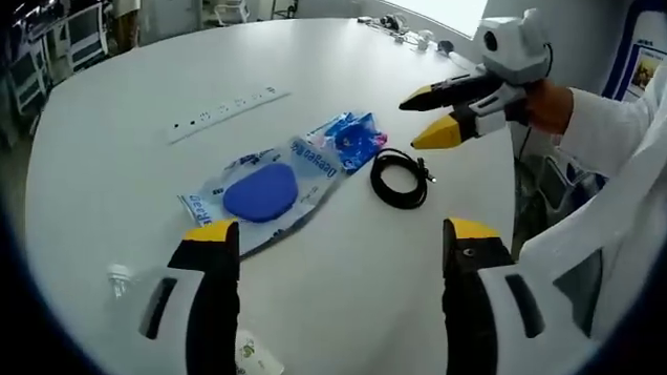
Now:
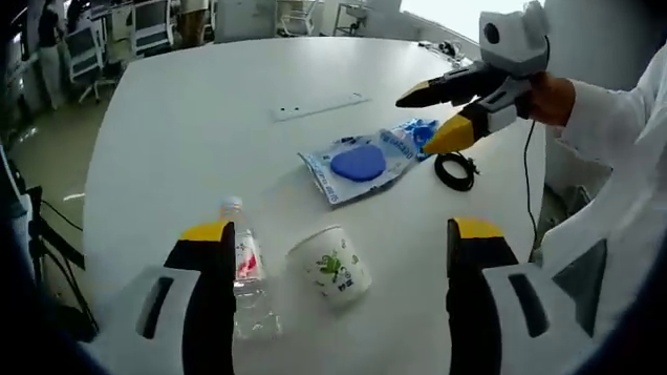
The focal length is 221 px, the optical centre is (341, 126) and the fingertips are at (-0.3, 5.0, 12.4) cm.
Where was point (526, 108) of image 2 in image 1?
[522, 115]
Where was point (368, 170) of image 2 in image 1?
[274, 204]
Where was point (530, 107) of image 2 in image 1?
[526, 114]
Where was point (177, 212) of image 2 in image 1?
[73, 276]
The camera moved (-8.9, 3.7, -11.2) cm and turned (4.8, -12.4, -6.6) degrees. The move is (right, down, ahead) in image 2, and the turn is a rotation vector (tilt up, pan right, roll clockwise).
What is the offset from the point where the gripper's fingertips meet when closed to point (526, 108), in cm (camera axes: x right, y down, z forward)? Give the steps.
Match in image 1: (522, 115)
Lens distortion: too large to triangulate
Depth by eye ≈ 17.5 cm
Right of the camera ≈ 20.0 cm
Down from the camera ≈ -1.9 cm
From the fingertips = (right, down, depth) − fingertips = (20.0, -1.9, 17.5) − (-0.3, 5.0, 12.4) = (20.3, -6.9, 5.1) cm
Between the fingers? no
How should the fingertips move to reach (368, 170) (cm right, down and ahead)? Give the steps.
Match in image 1: (274, 204)
Lens distortion: too large to triangulate
Depth by eye ≈ 37.4 cm
Right of the camera ≈ 4.7 cm
Down from the camera ≈ 7.7 cm
From the fingertips = (right, down, depth) − fingertips = (4.7, 7.7, 37.4) − (-0.3, 5.0, 12.4) = (5.0, 2.7, 25.0) cm
Between the fingers? no
